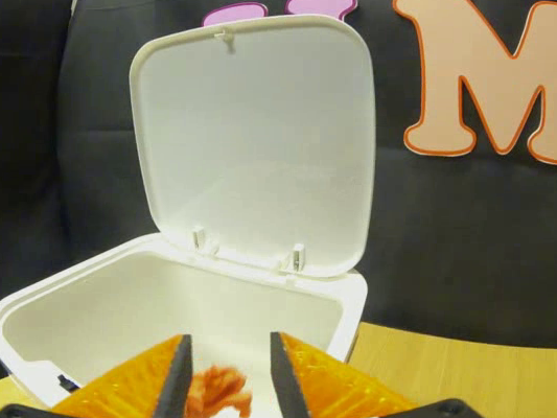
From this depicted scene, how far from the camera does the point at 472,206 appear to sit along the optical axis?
46.8 cm

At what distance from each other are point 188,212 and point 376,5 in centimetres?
48.0

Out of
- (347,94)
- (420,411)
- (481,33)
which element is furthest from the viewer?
(481,33)

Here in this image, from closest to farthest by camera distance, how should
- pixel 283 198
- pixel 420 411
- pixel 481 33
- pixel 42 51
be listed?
pixel 420 411, pixel 283 198, pixel 481 33, pixel 42 51

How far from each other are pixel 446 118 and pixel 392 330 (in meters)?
0.383

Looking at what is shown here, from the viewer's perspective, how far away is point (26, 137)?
708mm

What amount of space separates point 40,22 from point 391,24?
871 mm

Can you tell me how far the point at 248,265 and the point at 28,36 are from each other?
3.000ft

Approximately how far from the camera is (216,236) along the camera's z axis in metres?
0.305

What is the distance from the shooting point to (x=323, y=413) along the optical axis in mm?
83

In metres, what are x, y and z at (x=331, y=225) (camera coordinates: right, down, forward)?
(0.040, 0.013, 0.256)

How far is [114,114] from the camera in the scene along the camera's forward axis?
2.304 ft

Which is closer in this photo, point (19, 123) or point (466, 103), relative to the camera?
point (466, 103)

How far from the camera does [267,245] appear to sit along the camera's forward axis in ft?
0.934

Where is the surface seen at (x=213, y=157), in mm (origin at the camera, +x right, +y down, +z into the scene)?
(-53, -50, 279)

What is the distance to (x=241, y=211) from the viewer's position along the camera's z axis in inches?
11.20

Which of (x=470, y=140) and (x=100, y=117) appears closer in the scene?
(x=470, y=140)

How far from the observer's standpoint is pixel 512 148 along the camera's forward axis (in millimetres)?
419

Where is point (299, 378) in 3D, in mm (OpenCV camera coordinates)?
(9, 66, 106)

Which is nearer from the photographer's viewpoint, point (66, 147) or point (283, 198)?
point (283, 198)

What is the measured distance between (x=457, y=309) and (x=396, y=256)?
0.513 ft

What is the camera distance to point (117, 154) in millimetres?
718

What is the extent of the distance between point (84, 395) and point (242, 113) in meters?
0.231
